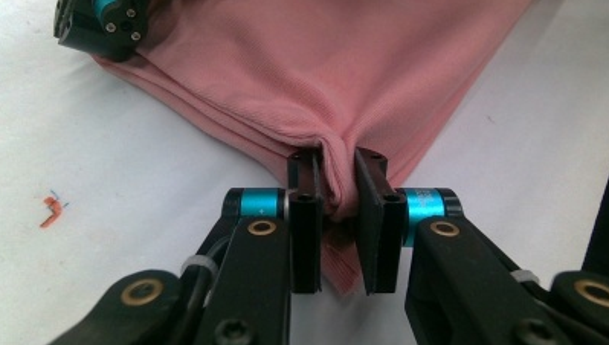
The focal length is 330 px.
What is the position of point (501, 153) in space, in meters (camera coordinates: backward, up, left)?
(-0.128, 0.007, -0.077)

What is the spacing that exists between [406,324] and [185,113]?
0.10m

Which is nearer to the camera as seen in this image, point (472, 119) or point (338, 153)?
point (338, 153)

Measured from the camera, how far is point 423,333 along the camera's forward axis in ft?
0.23

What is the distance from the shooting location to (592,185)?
0.12 meters

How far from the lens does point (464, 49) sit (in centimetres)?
12.8

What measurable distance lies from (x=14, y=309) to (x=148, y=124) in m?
0.07

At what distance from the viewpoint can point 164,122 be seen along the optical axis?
5.16 inches

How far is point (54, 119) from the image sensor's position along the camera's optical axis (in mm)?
132

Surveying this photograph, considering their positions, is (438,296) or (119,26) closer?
(438,296)

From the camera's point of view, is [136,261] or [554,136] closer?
[136,261]

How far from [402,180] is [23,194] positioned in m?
0.13

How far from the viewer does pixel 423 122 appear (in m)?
0.12

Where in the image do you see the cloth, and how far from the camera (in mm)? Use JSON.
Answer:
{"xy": [341, 75], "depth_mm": 119}

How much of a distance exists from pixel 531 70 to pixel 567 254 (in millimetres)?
90

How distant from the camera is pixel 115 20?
120 mm

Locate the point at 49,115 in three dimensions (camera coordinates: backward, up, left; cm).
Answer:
(-13.3, 2.3, 10.3)

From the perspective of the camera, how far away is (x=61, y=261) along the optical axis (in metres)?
0.10
